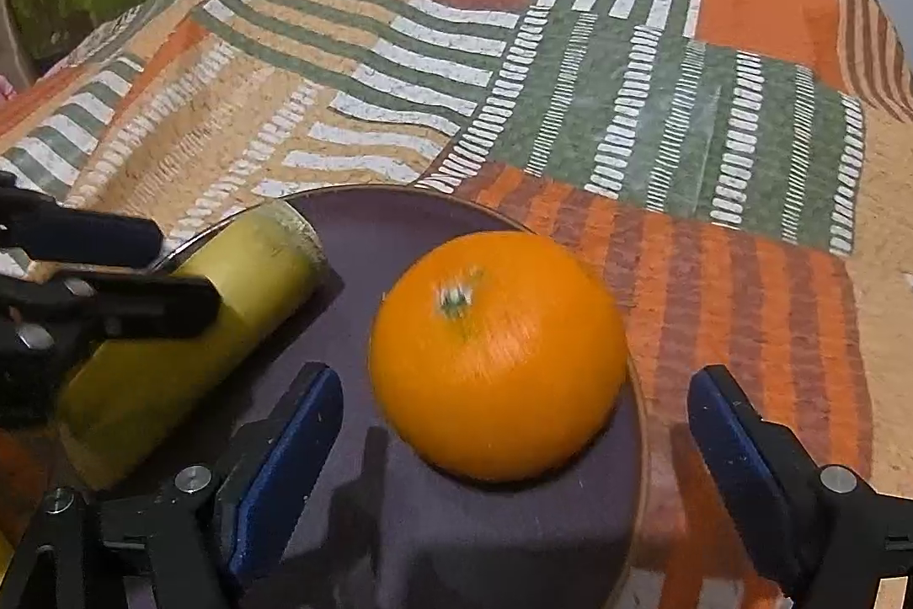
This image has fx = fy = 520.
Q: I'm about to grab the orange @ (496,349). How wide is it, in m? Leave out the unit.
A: 0.060
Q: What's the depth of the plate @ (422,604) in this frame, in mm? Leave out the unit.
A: 105
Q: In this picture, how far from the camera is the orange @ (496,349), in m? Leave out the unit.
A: 0.109
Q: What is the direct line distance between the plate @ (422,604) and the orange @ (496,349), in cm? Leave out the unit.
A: 7.0
